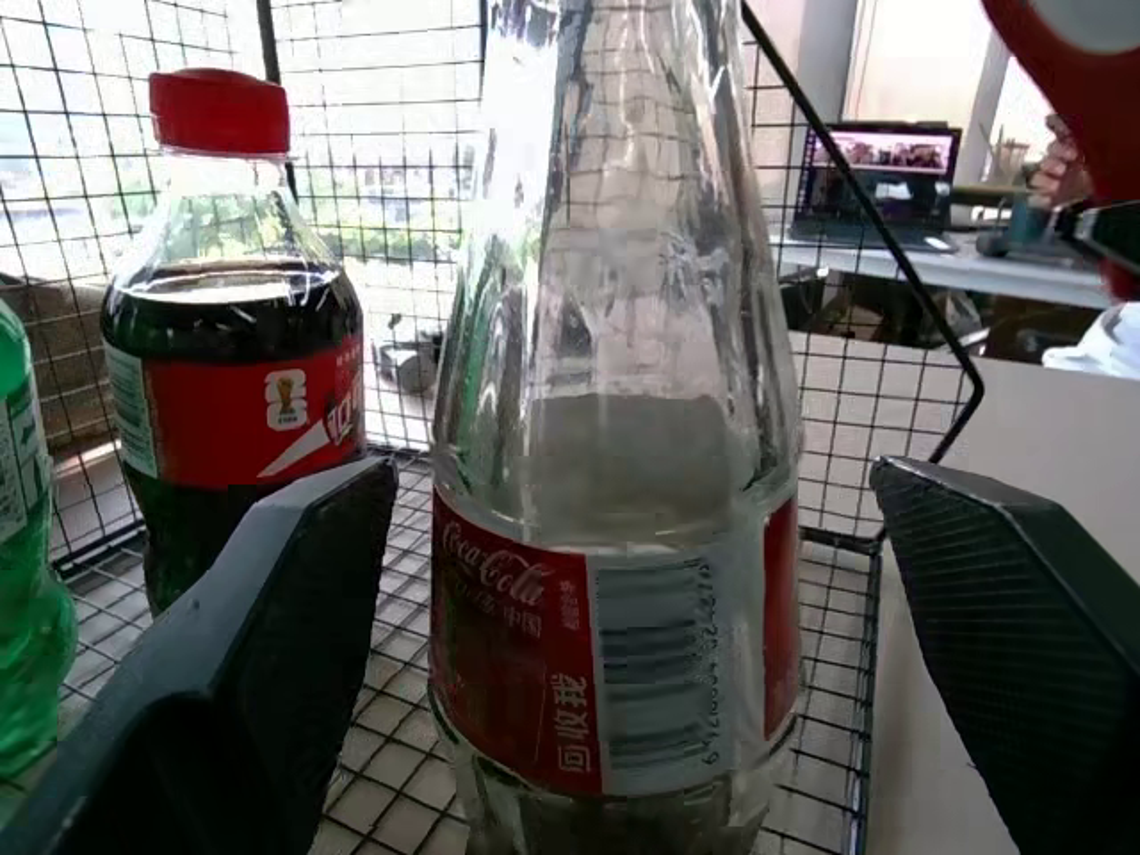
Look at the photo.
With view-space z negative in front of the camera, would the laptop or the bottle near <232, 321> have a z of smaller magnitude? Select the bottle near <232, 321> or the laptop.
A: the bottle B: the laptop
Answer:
A
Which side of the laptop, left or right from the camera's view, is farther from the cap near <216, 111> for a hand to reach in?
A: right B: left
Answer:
A
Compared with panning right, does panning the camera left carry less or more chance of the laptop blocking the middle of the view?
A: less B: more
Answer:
A
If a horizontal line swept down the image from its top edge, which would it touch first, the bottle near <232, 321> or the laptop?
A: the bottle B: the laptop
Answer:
B
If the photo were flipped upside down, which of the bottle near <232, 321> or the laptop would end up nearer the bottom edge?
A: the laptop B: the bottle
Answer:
A
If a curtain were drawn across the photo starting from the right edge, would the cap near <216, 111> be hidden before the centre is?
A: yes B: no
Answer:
B
